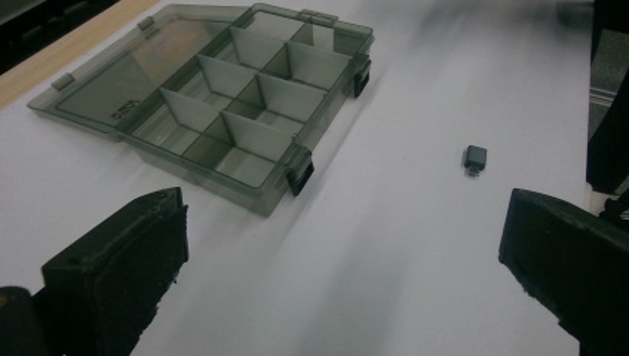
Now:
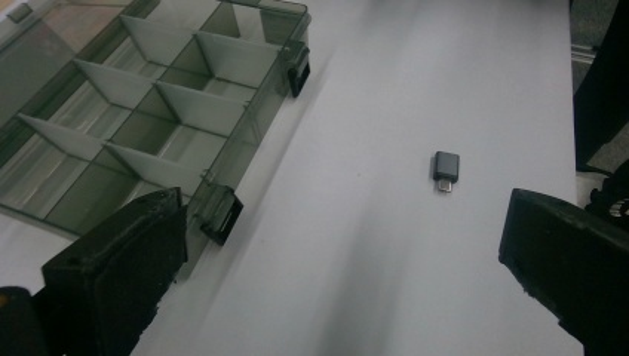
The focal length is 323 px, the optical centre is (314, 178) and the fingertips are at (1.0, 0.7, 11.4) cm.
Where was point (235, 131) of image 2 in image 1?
[316, 112]
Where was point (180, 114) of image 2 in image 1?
[267, 101]
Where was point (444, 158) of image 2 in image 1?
[475, 151]
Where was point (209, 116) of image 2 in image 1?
[292, 103]
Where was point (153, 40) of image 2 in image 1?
[249, 46]
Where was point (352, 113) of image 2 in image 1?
[401, 113]
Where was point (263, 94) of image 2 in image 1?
[337, 89]
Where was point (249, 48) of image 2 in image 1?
[327, 56]
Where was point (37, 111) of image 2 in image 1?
[169, 88]
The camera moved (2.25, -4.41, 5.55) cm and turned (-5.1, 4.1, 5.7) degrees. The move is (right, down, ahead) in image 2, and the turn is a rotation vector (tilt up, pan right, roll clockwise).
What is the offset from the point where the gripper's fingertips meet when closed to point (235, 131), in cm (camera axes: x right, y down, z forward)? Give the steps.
Match in image 1: (316, 112)
Lens distortion: small
Without the rotation = (316, 112) rotated by (5.1, -4.1, -5.7) degrees = (284, 83)
Disparity in x = 284 - 235 = 49 px
Pixels from centre = 284 - 314 = -30 px
Depth = (focal length * move right - pixels from centre * move ahead) / disparity = (323 * 2.25 - (-30) * 5.55) / 49 = (726.75 - (-166.5)) / 49 = 893.25 / 49 = 18.2 cm
Right of the camera = (x - centre x) * depth / focal length = (235 - 314) * 18.2 / 323 = -4.5 cm
Down from the camera = (y - centre y) * depth / focal length = (131 - 178) * 18.2 / 323 = -2.6 cm
Offset = (right, down, depth) - fingertips = (-4.5, -2.6, 18.2) - (1.0, 0.7, 11.4) = (-5.5, -3.3, 6.8) cm
Would closing now pinch that exact spot? no
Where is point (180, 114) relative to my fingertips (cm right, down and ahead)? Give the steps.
Match in image 1: (267, 101)
Lens distortion: small
Without the rotation = (267, 101) rotated by (5.1, -4.1, -5.7) degrees = (232, 75)
Disparity in x = 232 - 180 = 52 px
Pixels from centre = 232 - 314 = -82 px
Depth = (focal length * move right - pixels from centre * move ahead) / disparity = (323 * 2.25 - (-82) * 5.55) / 52 = (726.75 - (-455.1)) / 52 = 1181.85 / 52 = 22.7 cm
Right of the camera = (x - centre x) * depth / focal length = (180 - 314) * 22.7 / 323 = -9.4 cm
Down from the camera = (y - centre y) * depth / focal length = (114 - 178) * 22.7 / 323 = -4.5 cm
Offset = (right, down, depth) - fingertips = (-9.4, -4.5, 22.7) - (1.0, 0.7, 11.4) = (-10.4, -5.2, 11.3) cm
Would closing now pinch that exact spot? no
